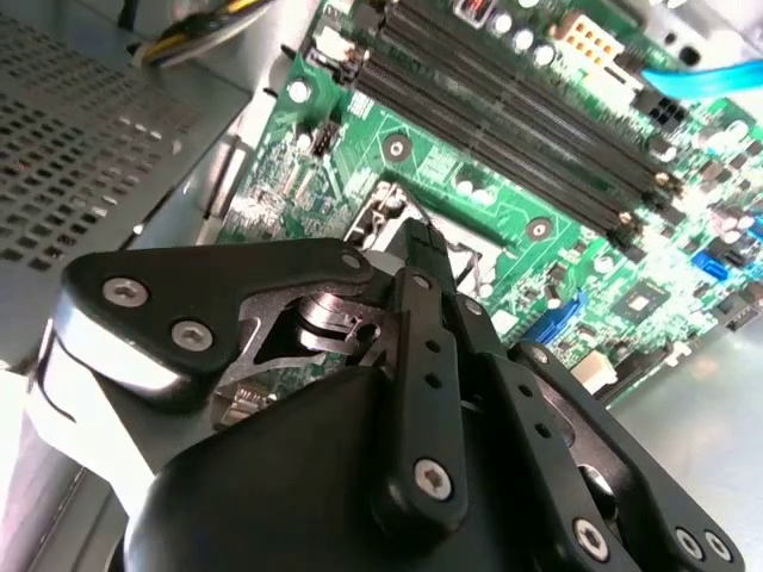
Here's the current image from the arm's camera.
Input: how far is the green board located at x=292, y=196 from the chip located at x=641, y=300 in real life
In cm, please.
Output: Around 17.9 centimetres, point to point.
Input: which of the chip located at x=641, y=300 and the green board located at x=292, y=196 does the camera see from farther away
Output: The chip is further.
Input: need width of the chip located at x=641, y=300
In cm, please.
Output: 2.3 centimetres, roughly.
